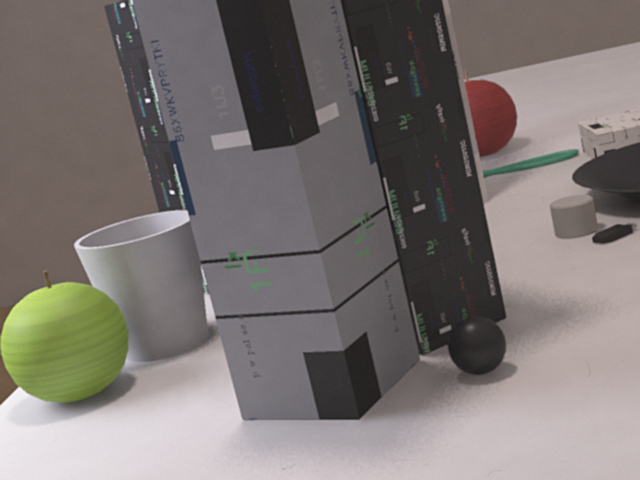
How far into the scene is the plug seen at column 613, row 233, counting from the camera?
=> 29.2 inches
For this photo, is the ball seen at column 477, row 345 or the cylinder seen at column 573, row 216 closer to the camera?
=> the ball
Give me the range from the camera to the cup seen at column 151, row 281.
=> 27.6 inches
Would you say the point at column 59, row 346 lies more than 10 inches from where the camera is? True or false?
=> true
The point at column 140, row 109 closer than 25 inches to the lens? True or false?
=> false
